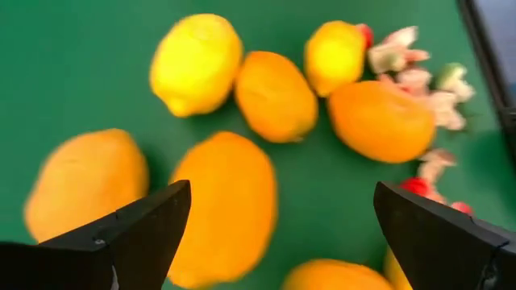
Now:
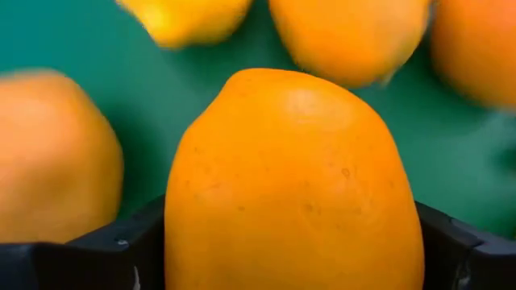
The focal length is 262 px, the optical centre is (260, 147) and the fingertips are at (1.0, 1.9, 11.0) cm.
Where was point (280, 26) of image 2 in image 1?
[239, 109]
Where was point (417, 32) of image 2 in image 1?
[308, 119]
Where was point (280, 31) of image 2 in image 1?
[239, 111]
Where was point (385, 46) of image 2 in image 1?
[286, 126]
